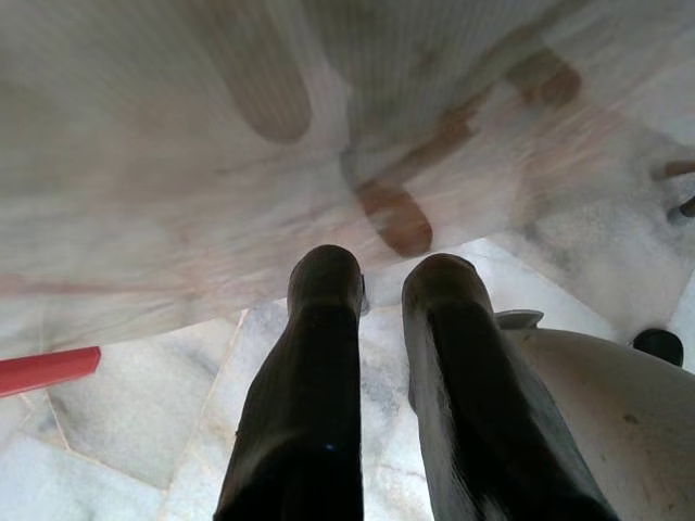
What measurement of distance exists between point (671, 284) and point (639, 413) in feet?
1.967

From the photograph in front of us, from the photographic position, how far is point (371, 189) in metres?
0.120

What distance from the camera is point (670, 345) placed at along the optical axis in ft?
1.991

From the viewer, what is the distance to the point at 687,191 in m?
0.625

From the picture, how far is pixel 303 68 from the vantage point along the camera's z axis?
0.271 feet

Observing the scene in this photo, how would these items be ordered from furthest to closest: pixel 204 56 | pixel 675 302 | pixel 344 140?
pixel 675 302
pixel 344 140
pixel 204 56

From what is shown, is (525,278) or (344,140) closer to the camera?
(344,140)

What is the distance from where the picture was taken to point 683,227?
0.625m

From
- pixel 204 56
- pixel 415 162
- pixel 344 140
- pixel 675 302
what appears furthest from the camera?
pixel 675 302

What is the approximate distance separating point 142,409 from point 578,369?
67.0 cm

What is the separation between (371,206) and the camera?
140mm

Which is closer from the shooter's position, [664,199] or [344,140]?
[344,140]

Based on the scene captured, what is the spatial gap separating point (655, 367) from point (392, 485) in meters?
0.560

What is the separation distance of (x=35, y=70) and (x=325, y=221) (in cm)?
8.5

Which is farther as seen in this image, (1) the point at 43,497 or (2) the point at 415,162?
(1) the point at 43,497

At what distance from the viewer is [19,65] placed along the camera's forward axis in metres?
0.100

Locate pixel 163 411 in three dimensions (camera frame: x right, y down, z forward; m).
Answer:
(-0.288, 0.235, 0.670)

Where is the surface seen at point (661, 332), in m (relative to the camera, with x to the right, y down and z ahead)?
(0.446, 0.103, 0.615)

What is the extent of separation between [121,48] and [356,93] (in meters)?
0.058

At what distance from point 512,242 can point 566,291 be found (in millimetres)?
106

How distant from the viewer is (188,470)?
66.8cm

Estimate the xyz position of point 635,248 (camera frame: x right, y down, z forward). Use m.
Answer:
(0.418, -0.018, 0.628)

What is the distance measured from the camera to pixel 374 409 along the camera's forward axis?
64.6 cm
